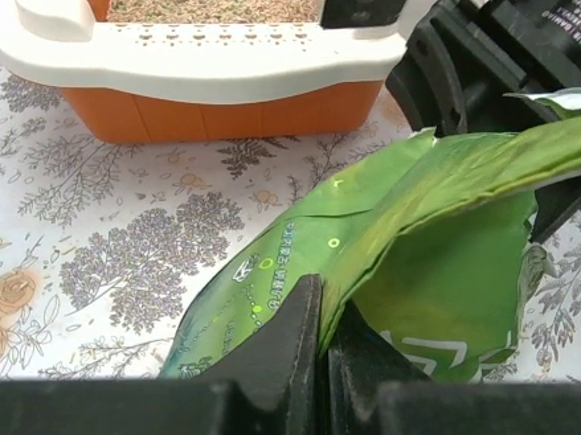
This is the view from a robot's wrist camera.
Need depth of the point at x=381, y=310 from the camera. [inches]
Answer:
5.7 in
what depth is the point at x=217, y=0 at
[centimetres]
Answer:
47.5 cm
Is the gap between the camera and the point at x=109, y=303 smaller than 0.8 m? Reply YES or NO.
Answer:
YES
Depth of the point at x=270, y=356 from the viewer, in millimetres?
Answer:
89 mm
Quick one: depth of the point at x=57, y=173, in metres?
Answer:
0.410 m
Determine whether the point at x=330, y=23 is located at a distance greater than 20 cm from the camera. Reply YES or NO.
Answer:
YES
